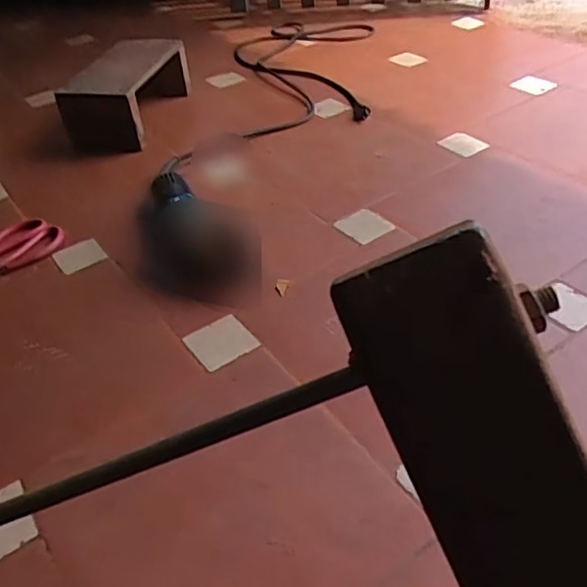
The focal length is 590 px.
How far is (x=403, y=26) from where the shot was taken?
4.903ft

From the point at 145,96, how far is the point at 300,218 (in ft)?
1.865

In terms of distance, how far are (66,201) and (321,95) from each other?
0.562 meters

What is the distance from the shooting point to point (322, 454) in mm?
599

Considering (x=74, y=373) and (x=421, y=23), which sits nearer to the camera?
(x=74, y=373)

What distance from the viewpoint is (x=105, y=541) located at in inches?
21.29

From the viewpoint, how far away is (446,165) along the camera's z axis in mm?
1007

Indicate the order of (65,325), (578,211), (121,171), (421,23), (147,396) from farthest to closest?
(421,23) → (121,171) → (578,211) → (65,325) → (147,396)

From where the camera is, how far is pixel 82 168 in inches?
41.63

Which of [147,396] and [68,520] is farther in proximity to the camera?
[147,396]

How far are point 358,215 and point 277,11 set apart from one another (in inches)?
38.66

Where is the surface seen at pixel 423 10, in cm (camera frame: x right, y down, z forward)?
(34.6, -75.4, 156.8)

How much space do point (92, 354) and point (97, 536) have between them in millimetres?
256

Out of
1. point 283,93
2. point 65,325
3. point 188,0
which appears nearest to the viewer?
point 65,325

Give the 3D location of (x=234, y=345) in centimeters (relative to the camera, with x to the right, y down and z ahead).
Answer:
(-7.2, 6.4, 72.6)

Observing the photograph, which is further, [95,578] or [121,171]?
[121,171]

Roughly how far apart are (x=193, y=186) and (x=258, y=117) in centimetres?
33.0

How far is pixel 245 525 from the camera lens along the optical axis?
0.547 metres

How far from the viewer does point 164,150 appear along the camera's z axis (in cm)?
112.6

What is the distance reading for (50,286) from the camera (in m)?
0.838

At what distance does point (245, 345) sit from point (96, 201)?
0.448m

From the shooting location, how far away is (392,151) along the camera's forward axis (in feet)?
3.441

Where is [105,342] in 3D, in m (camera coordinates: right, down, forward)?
(-0.241, 0.063, 0.754)
